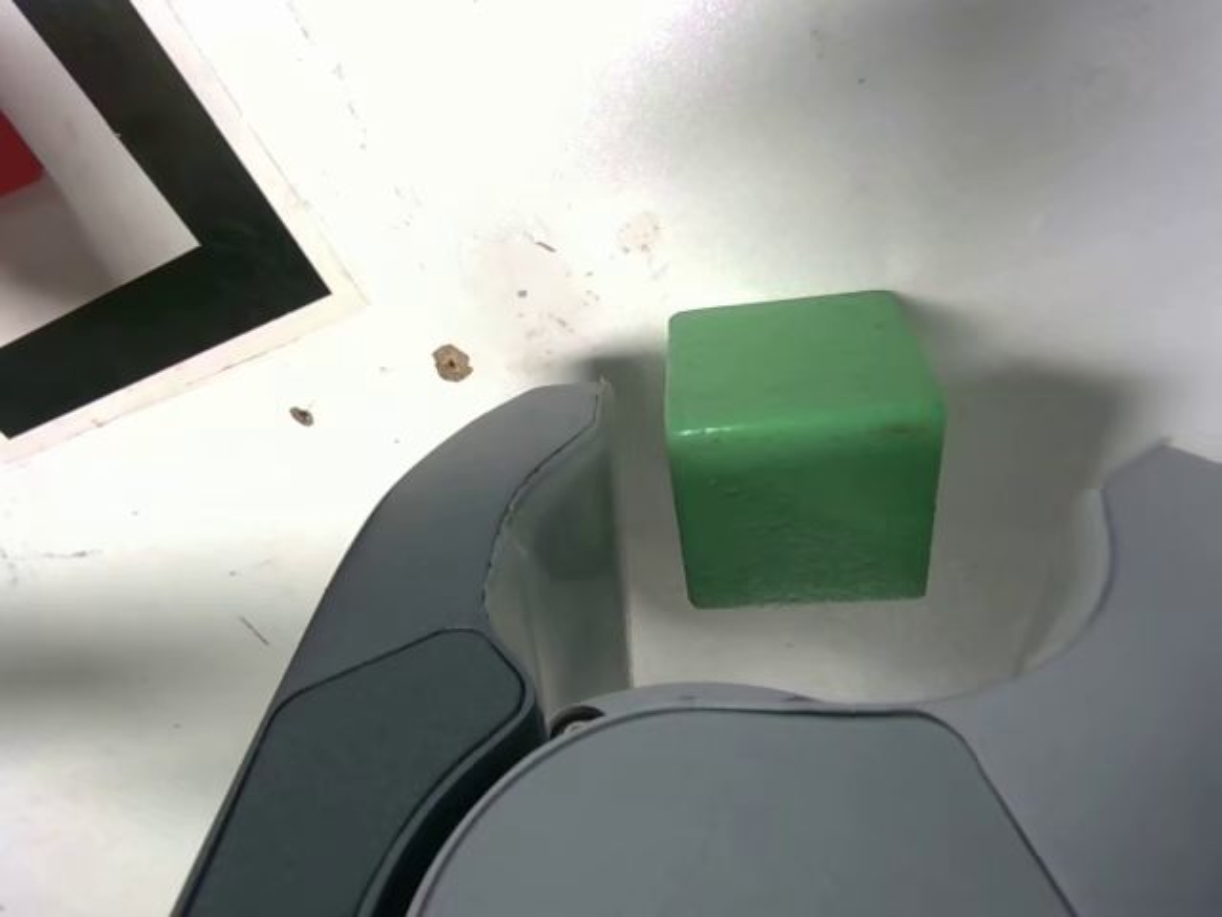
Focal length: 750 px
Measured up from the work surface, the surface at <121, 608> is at 0.0 cm.
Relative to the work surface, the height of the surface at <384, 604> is 8.0 cm.
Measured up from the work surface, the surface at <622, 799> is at 10.2 cm.
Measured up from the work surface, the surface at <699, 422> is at 4.1 cm.
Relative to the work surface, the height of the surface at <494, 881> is 10.9 cm.
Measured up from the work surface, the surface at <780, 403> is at 3.8 cm.
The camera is 13.2 cm above the work surface.
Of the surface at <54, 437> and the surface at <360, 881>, the surface at <360, 881> is higher.
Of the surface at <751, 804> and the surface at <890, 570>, the surface at <890, 570> is lower.
